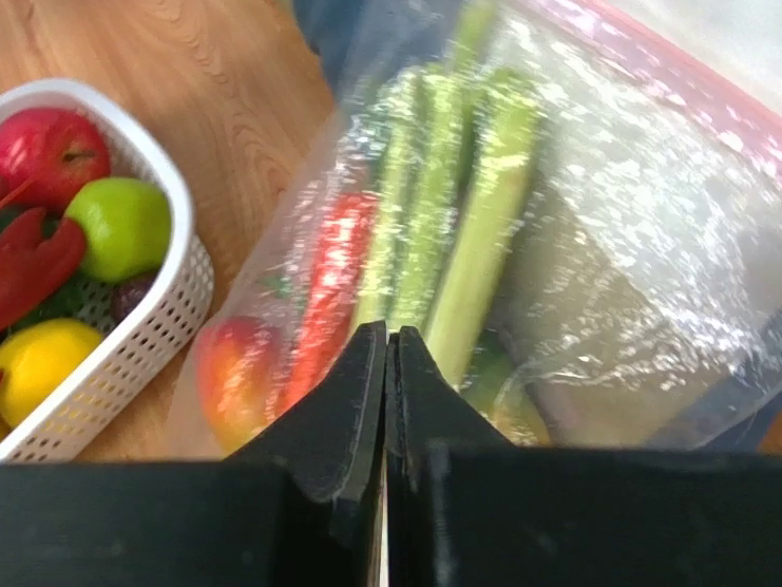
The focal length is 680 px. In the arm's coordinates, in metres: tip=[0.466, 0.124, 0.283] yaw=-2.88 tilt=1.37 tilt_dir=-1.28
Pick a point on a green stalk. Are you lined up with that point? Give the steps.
Green stalk: at (498, 190)
Going straight down, the gripper lands at: (458, 512)
Error right in the picture ≈ 0.032 m
Error up in the picture ≈ 0.106 m
Picture right, in the arm's axes = (cos(yaw), sin(yaw)) = (cos(-2.88), sin(-2.88)) = (-0.966, -0.259)
Picture up, in the arm's axes = (-sin(yaw), cos(yaw)) = (0.259, -0.966)
Move = error right × picture right + error up × picture up = 0.032 × (-0.966, -0.259) + 0.106 × (0.259, -0.966) = (-0.003, -0.111) m
Goal = tip + move = (0.466, 0.124) + (-0.003, -0.111) = (0.463, 0.013) m
Distance to move = √((-0.003)² + (-0.111)²) = 0.111 m
Lined up (within 0.02 m)? 0.111 ≥ 0.02, so no
